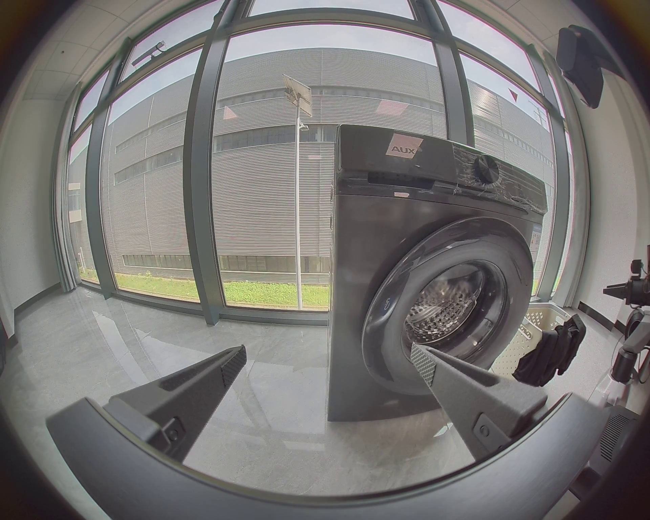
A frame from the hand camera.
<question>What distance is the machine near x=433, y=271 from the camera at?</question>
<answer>28.7 cm</answer>
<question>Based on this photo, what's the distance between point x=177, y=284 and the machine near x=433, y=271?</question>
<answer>151.7 cm</answer>
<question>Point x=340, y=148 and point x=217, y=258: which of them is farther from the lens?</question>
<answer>Point x=217, y=258</answer>
